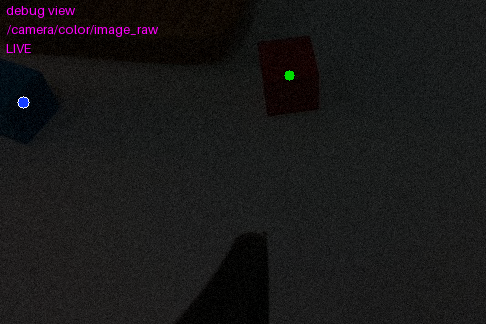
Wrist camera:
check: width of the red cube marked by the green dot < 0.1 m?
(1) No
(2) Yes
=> (2) Yes
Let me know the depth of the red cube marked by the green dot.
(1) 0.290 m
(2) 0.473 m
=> (2) 0.473 m
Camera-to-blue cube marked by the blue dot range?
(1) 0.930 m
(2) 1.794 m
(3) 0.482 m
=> (3) 0.482 m
